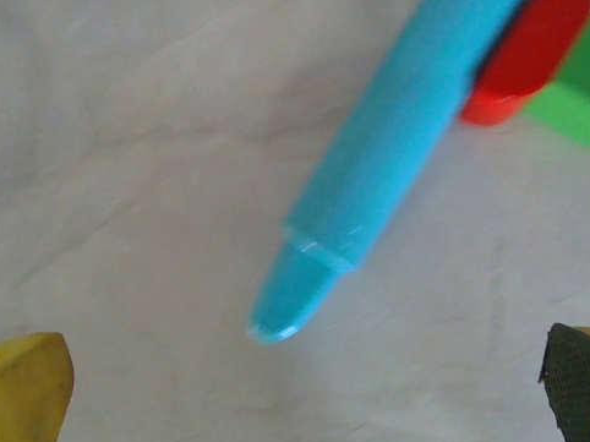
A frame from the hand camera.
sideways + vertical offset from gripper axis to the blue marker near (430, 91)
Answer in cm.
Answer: Right 4.2 cm, up 2.7 cm.
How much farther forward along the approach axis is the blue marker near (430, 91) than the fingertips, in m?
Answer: 0.091 m.
